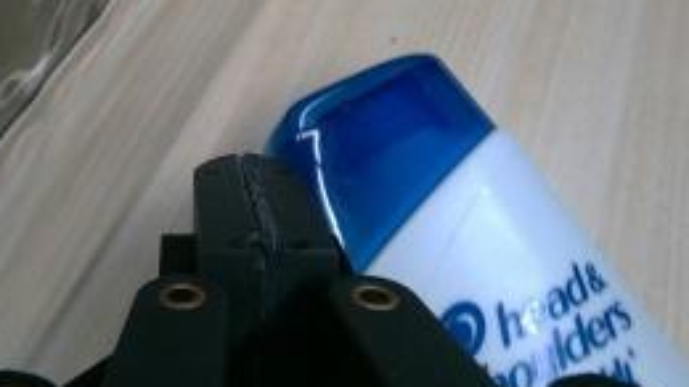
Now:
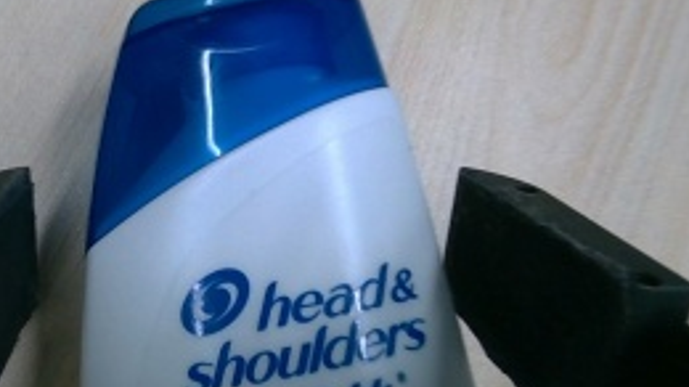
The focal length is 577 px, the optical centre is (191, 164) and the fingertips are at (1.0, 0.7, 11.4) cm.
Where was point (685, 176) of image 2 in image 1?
out of view
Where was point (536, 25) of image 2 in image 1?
out of view
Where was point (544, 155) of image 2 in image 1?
out of view
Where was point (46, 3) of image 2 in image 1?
[347, 58]
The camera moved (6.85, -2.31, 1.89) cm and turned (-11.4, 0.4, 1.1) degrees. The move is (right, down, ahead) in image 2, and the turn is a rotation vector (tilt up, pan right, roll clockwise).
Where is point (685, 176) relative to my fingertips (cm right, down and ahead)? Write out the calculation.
In image 1: out of view, so can't triangulate
Depth ≈ 12.5 cm
Right of the camera = (x − centre x) × depth ÷ focal length = (685 − 191) × 12.5 ÷ 577 = 10.7 cm
Down from the camera = (y − centre y) × depth ÷ focal length = (176 − 164) × 12.5 ÷ 577 = 0.3 cm
From the fingertips = (right, down, depth) − fingertips = (10.7, 0.3, 12.5) − (1.0, 0.7, 11.4) = (9.7, -0.4, 1.1) cm
Would the fingertips close on that exact spot? no
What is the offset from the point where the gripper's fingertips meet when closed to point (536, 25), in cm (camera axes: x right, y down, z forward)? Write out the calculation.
In image 1: out of view, so can't triangulate
Depth ≈ 13.0 cm
Right of the camera = (x − centre x) × depth ÷ focal length = (536 − 191) × 13.0 ÷ 577 = 7.8 cm
Down from the camera = (y − centre y) × depth ÷ focal length = (25 − 164) × 13.0 ÷ 577 = -3.1 cm
From the fingertips = (right, down, depth) − fingertips = (7.8, -3.1, 13.0) − (1.0, 0.7, 11.4) = (6.8, -3.8, 1.6) cm
Would the fingertips close on that exact spot? no
